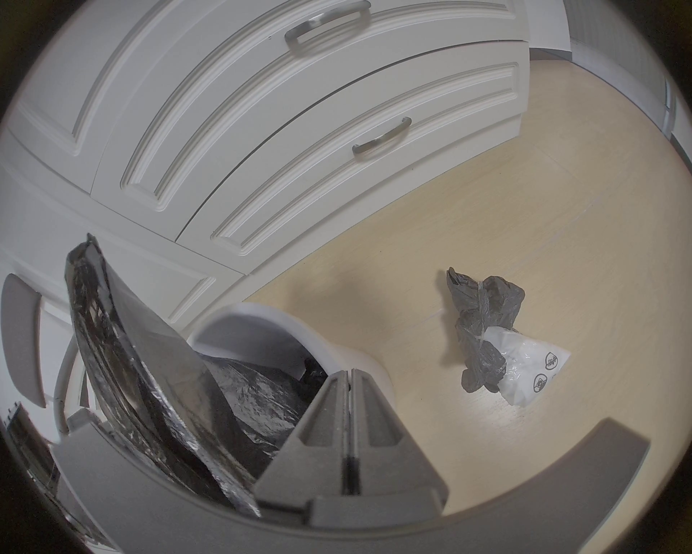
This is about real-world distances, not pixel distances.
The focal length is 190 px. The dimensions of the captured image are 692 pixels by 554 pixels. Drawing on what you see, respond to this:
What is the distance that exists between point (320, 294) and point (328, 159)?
0.266 m

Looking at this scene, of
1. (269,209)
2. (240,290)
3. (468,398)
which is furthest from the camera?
(240,290)

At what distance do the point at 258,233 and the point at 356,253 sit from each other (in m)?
0.206

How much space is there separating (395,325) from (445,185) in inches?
12.55

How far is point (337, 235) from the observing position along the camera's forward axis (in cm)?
43.6

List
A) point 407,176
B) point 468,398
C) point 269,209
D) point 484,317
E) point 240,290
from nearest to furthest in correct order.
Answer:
point 484,317, point 468,398, point 269,209, point 407,176, point 240,290

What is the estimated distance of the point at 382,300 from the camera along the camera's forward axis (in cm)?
34.3

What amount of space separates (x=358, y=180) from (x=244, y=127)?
20.5 centimetres

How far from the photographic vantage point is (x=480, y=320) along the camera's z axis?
0.200 metres

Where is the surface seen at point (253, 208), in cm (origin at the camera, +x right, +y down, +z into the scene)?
(-15.8, -11.9, 28.9)

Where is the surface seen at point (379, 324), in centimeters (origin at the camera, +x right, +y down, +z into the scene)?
(6.1, 8.5, 33.0)

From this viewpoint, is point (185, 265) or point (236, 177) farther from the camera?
point (185, 265)

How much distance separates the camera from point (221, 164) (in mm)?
207

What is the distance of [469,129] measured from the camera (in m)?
0.268

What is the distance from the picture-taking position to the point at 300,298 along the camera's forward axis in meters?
0.428

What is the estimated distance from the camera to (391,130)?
241mm

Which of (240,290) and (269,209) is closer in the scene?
(269,209)

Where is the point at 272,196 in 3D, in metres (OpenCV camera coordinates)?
(-0.123, -0.136, 0.285)

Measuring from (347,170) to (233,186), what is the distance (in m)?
0.186

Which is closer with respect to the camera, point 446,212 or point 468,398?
point 468,398

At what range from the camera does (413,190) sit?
0.389m

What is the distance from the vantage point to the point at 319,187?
0.306 m

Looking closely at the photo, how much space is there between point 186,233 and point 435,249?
457 mm
